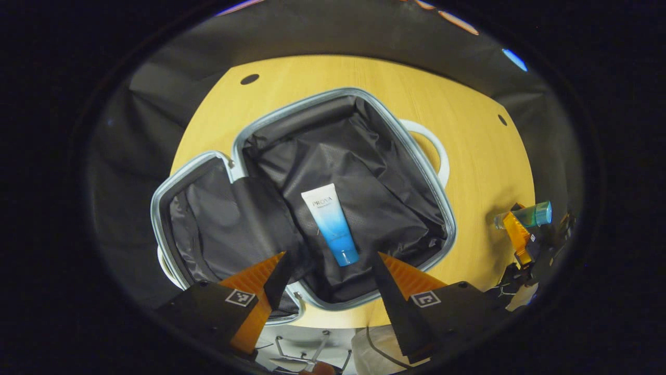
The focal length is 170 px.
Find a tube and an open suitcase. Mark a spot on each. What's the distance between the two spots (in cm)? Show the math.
Tube: at (330, 224), depth ≈ 22.4 cm
Open suitcase: at (442, 208), depth ≈ 18.0 cm
Gap in the image plane ≈ 14.5 cm
Depth gap = 22.4 - 18.0 = 4.4 cm
Total distance = √(gap in the image plane² + depth gap²) = √(14.5² + 4.4²) = 15.2 cm
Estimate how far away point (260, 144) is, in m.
0.229
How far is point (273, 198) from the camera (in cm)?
20.8
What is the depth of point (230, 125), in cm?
29.4
